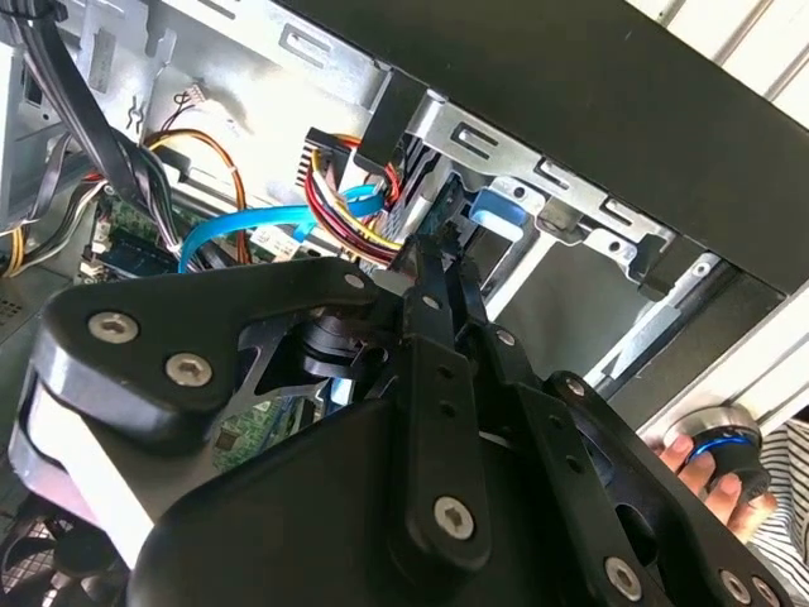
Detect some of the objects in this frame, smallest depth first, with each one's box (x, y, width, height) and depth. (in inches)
blue plastic latch: [469, 190, 58, 52]; 5.8 in
multicolored wire bundle: [305, 135, 96, 132]; 6.4 in
blue flat cable: [178, 186, 206, 87]; 8.0 in
multicolored wire bundle: [144, 129, 108, 135]; 10.7 in
black cable bundle: [25, 185, 67, 77]; 12.2 in
green circuit board: [214, 397, 83, 76]; 16.2 in

